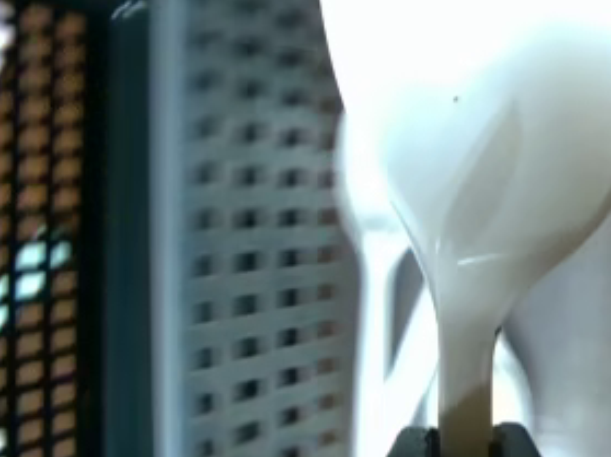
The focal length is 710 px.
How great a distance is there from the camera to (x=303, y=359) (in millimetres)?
250

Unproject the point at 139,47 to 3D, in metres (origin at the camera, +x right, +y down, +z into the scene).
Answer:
(-0.068, -0.077, 0.318)

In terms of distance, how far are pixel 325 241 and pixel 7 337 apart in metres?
0.134

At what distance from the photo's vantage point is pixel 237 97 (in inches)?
8.92

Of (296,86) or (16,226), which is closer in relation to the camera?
(296,86)

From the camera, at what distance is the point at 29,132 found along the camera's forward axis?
11.88 inches

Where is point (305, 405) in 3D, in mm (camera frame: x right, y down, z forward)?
(1, 61, 252)

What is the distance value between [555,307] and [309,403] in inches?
3.60

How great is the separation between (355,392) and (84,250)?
0.132 metres

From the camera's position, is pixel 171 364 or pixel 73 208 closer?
pixel 171 364

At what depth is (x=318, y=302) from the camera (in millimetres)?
253

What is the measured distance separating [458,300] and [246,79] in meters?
0.157

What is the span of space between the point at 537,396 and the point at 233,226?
0.376ft

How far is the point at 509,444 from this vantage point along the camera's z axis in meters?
0.082

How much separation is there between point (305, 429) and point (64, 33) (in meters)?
0.184

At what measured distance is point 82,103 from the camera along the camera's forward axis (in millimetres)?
316

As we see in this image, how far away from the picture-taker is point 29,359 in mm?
308

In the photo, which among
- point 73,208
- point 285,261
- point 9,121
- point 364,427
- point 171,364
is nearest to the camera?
point 171,364

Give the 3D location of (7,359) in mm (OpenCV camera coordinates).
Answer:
(-112, 51, 303)

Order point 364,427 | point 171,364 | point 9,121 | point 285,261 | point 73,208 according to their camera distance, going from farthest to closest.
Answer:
point 73,208, point 9,121, point 364,427, point 285,261, point 171,364

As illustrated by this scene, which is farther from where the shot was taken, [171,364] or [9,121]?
[9,121]

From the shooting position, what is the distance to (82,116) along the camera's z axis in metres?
0.316

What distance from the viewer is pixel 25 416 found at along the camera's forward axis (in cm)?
31.0
